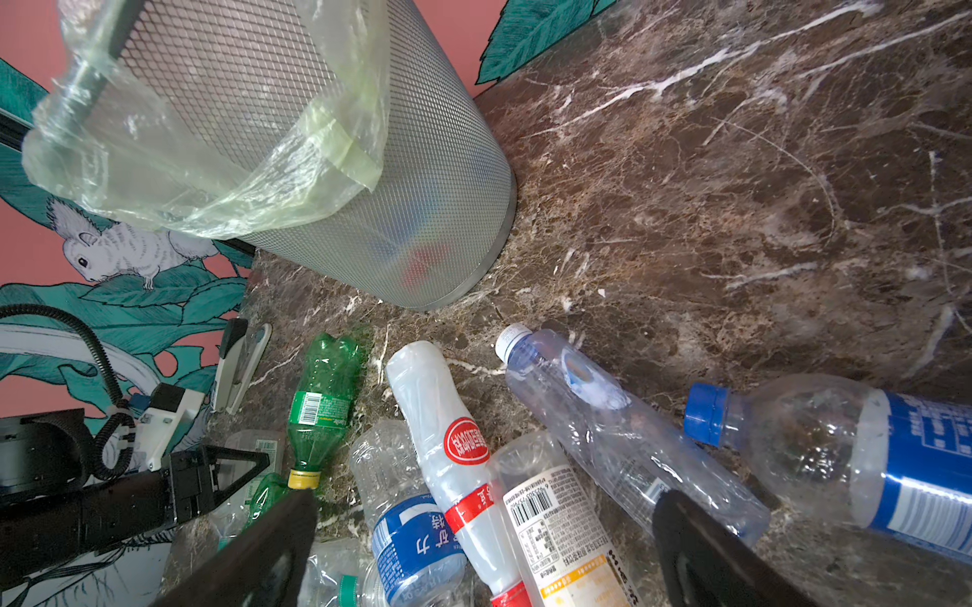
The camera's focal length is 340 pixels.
Question: Suppose a sound pulse were emitted from the camera. Which would it hit later, the labelled bottle at (862,453) or the blue-capped bottle at (420,557)?
Answer: the blue-capped bottle

Question: In a horizontally flipped copy of this photo, which side would the labelled bottle at (862,453) be on compared with the white bottle at (447,437), left or right?
Answer: left

Question: Would a camera move just long enough to touch the labelled bottle at (862,453) be too short to touch the white bottle at (447,437)?
Answer: yes

Question: Moving the center of a region of interest from the blue-capped bottle at (420,557) over to the labelled bottle at (862,453), is the horizontal move to the right or left?
Answer: right

Question: Would at least one of these be false in the camera view: 'the blue-capped bottle at (420,557) is right of the gripper', 'the gripper is left of the blue-capped bottle at (420,557)'?
Answer: yes

